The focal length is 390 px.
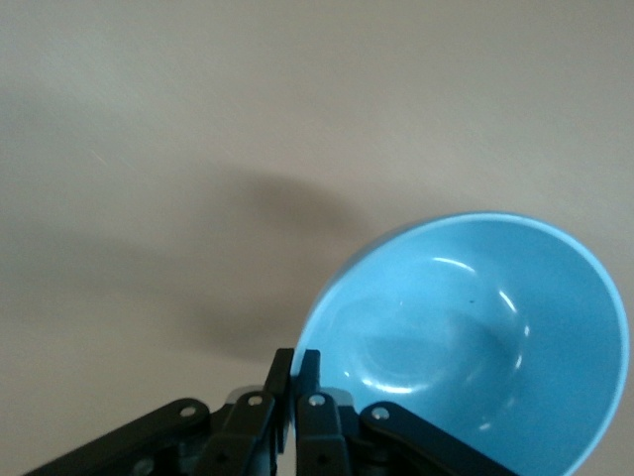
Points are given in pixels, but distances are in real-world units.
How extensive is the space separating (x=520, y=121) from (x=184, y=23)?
22.9 centimetres

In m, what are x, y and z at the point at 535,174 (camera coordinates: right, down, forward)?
(0.157, -0.050, 0.278)

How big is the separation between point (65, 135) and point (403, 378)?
0.24 metres

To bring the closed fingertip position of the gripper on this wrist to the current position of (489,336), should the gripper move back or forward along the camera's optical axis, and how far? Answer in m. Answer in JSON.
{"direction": "forward", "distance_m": 0.019}

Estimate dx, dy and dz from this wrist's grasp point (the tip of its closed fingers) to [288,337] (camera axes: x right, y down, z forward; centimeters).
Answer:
(-1.3, 0.8, 11.8)

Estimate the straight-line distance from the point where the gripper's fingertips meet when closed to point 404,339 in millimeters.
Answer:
57

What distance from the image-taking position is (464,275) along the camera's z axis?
0.584 ft

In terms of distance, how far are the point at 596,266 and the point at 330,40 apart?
7.58 inches

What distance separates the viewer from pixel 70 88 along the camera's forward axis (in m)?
0.23

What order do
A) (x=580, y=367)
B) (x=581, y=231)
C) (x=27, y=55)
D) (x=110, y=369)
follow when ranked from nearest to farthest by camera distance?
(x=580, y=367), (x=27, y=55), (x=110, y=369), (x=581, y=231)

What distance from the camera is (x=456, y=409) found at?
0.604ft

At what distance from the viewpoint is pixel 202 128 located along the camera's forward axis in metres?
0.24

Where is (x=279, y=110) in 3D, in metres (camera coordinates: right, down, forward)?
(-0.026, -0.084, 0.245)

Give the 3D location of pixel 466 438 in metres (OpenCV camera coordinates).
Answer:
(0.068, 0.092, 0.177)

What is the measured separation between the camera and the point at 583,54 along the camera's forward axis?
26.2cm

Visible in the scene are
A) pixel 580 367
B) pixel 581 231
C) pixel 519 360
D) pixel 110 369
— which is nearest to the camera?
pixel 580 367

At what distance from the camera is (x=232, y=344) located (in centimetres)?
27.8

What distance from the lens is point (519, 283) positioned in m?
0.17

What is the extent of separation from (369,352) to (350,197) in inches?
4.54

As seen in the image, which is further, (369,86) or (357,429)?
(369,86)

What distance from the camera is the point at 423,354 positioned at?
7.35 inches

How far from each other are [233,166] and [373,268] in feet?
0.41

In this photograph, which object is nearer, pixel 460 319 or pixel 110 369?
pixel 460 319

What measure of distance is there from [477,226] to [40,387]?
0.30m

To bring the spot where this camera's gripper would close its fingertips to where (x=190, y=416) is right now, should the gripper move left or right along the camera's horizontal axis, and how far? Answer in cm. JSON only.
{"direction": "left", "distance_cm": 2.6}

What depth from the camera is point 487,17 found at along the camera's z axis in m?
0.25

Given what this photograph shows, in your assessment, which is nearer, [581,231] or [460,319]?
[460,319]
